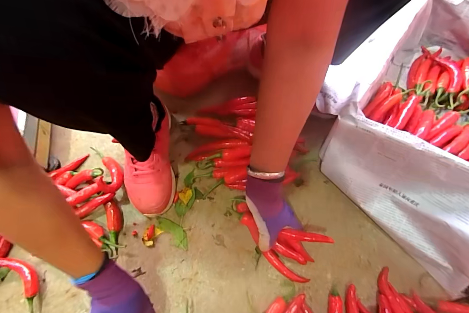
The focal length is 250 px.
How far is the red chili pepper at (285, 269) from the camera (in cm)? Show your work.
Opposite edges: (264, 251), (302, 283)
Physical size ≈ 8.5 cm
Apparent size = √((302 - 264)² + (283 - 251)²) = 50 px
Depth = focal length · physical size / apparent size = 250 · 8.5 / 50 = 42.5 cm
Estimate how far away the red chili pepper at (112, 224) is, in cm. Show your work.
Opposite edges: (112, 199), (117, 255)
Physical size ≈ 10.2 cm
Apparent size = √((117 - 112)² + (255 - 199)²) = 56 px
Depth = focal length · physical size / apparent size = 250 · 10.2 / 56 = 45.5 cm
